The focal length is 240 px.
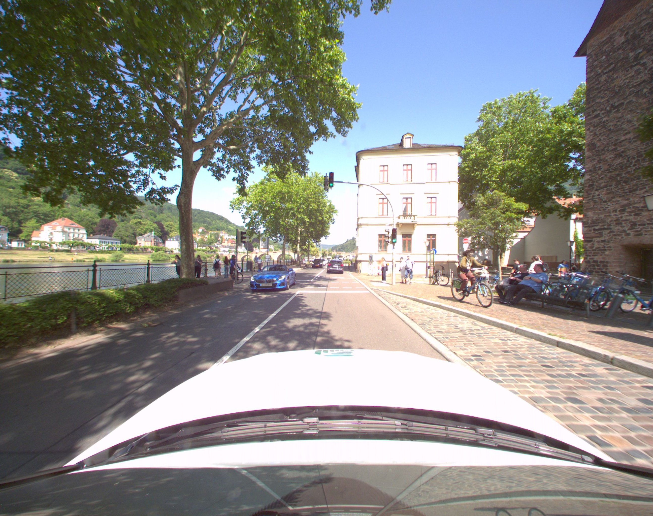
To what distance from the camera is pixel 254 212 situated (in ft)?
110

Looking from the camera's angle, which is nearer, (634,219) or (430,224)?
(634,219)

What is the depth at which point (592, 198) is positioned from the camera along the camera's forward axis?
14.0 metres

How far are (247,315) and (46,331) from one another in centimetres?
380

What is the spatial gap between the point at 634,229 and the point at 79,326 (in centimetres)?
2187

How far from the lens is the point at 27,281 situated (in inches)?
300

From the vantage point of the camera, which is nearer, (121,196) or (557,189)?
(121,196)

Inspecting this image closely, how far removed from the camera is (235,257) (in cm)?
1472

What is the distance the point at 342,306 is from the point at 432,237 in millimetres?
22902

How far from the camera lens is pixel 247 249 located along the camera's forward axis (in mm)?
25296

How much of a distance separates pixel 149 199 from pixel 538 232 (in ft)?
185

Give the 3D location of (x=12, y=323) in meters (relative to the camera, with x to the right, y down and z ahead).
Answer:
(-5.35, 1.11, 4.11)

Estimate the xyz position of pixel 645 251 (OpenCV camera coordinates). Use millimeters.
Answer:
(16238, -241, 12620)

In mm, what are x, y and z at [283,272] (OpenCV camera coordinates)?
(-2482, 834, 12744)

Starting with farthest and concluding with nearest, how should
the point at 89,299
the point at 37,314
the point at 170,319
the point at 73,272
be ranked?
the point at 73,272
the point at 170,319
the point at 89,299
the point at 37,314

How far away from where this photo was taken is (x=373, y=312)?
22.8ft

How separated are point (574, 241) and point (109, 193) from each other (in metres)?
34.0

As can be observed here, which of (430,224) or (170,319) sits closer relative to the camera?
(170,319)

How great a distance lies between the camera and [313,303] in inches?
336

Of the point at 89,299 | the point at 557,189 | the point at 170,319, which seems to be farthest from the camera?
the point at 557,189

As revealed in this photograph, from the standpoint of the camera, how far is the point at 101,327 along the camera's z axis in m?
5.67

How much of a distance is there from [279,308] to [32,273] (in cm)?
792

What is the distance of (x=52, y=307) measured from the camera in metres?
4.72
